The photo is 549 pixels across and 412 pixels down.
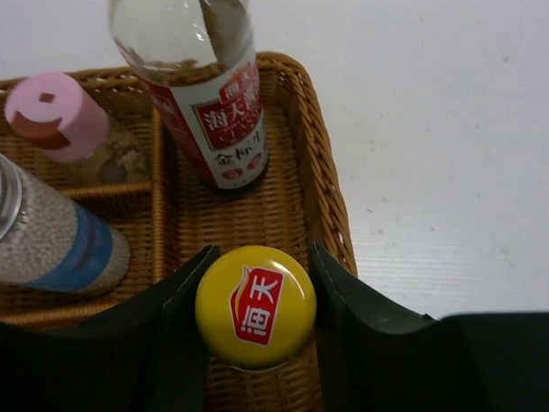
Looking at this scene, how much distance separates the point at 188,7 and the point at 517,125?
12.94 inches

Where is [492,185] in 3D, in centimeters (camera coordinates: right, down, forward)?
(19.7, -1.9, 31.4)

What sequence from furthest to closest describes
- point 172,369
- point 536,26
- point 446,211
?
point 536,26, point 446,211, point 172,369

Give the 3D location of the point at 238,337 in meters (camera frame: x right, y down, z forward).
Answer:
(-0.009, 0.034, 0.090)

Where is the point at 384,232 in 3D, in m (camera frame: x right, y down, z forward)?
(0.095, 0.023, 0.301)

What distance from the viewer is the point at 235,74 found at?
16.8cm

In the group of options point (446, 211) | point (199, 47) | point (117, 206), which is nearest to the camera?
point (199, 47)

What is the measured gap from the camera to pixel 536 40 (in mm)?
367

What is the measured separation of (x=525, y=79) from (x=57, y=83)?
414 mm

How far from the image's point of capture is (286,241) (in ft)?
0.953

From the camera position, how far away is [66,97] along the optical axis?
21.2 centimetres

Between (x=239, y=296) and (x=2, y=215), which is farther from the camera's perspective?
(x=2, y=215)

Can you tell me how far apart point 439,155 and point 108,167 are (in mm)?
283

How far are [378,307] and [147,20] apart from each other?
0.465 ft

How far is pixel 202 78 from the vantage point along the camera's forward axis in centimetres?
16.0

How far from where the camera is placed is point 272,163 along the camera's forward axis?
314mm

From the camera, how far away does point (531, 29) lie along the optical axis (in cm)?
37.1

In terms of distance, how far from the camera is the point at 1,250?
160 mm

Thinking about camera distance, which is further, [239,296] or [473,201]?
[473,201]

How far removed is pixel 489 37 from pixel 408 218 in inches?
9.01

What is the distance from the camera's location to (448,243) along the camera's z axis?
0.297 m

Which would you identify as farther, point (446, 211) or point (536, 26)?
point (536, 26)
